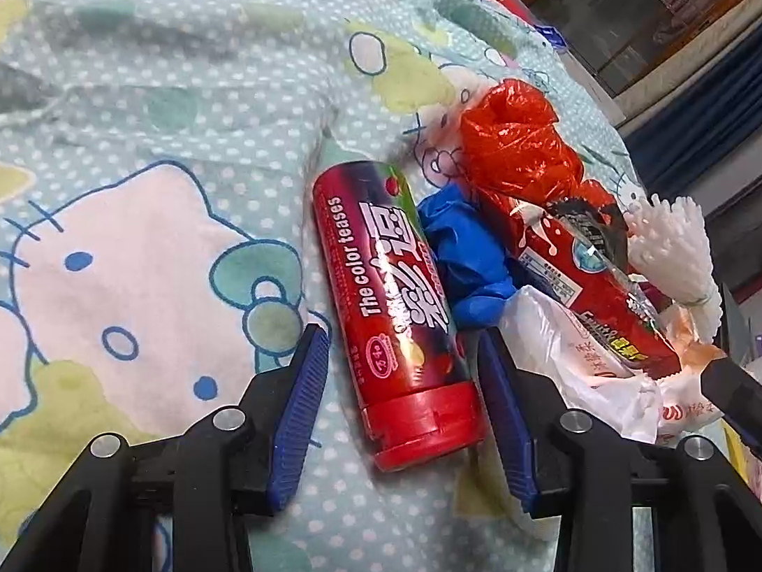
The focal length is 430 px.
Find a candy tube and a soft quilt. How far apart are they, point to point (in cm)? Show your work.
Candy tube: pixel (401, 316), depth ≈ 11.1 cm
Soft quilt: pixel (80, 110), depth ≈ 10.4 cm
Offset across the image ≈ 11.9 cm
Depth offset = 11.1 - 10.4 = 0.7 cm
Straight-line distance = sqrt(offset across the image^2 + depth offset^2) = sqrt(11.9^2 + 0.7^2) = 11.9 cm
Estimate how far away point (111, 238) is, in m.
0.09
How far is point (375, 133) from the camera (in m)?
0.17
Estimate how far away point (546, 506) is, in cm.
6.1
